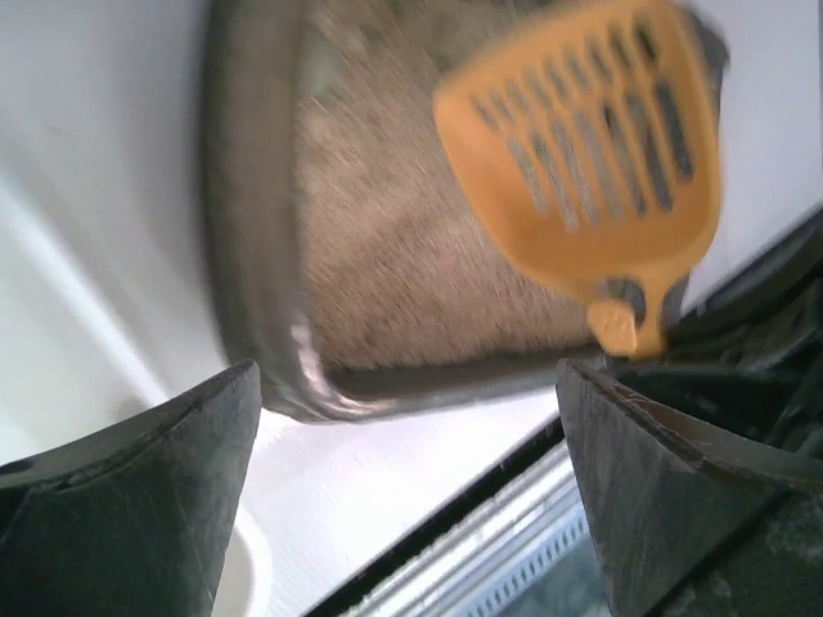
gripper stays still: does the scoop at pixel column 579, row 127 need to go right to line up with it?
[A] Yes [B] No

[B] No

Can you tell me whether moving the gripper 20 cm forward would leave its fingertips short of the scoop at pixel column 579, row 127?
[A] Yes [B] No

[B] No

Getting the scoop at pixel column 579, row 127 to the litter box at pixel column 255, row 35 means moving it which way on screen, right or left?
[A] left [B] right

[A] left

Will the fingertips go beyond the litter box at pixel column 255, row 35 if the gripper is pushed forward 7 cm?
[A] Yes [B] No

[B] No

